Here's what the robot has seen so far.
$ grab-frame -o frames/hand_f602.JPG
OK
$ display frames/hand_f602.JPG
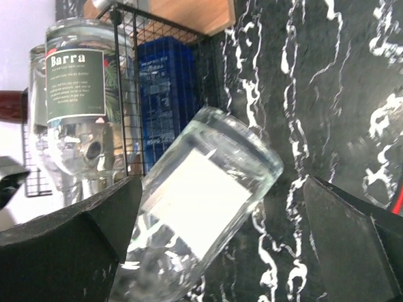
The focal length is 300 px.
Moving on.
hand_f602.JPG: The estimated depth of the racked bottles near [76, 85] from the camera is twenty-nine centimetres.
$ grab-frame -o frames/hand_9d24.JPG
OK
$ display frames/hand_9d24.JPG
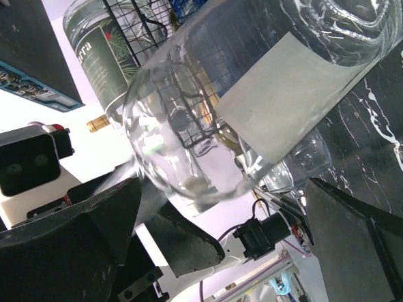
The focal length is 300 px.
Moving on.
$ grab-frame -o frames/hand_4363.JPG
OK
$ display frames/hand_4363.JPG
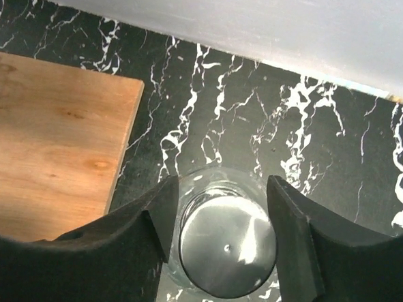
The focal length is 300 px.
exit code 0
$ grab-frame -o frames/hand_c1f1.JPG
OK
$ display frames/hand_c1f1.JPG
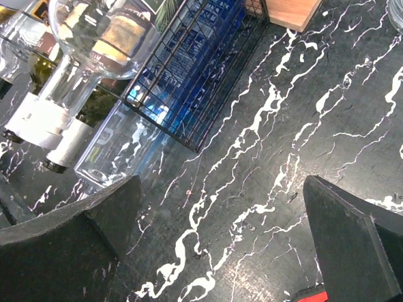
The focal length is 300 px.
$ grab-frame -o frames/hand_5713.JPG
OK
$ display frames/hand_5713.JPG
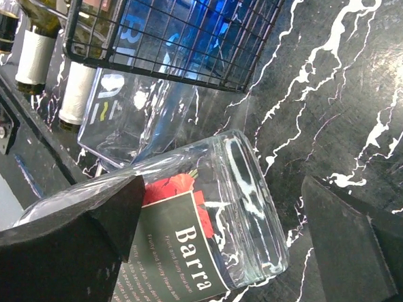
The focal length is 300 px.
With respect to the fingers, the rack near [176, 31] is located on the left.
